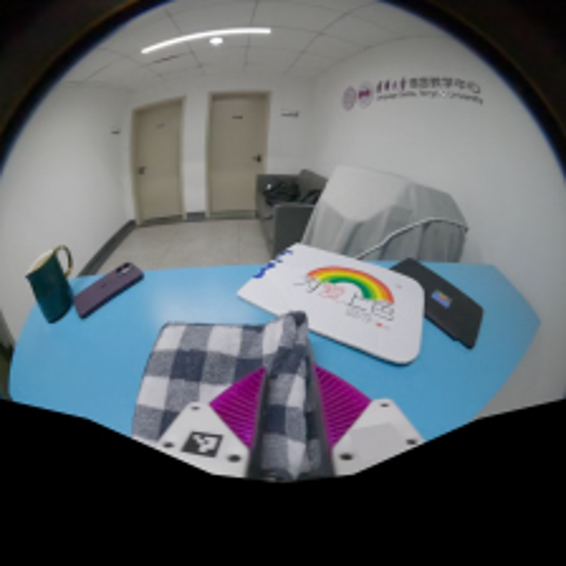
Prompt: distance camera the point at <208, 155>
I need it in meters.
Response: 2.818 meters

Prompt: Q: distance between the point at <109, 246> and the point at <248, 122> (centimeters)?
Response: 274.0 centimeters

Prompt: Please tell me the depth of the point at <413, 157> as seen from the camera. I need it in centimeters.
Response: 114.9 centimeters

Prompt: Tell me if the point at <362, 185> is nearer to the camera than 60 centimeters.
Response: no

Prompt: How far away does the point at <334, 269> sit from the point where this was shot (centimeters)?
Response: 41.8 centimeters

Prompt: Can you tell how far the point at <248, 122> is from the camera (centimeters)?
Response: 273.3 centimeters

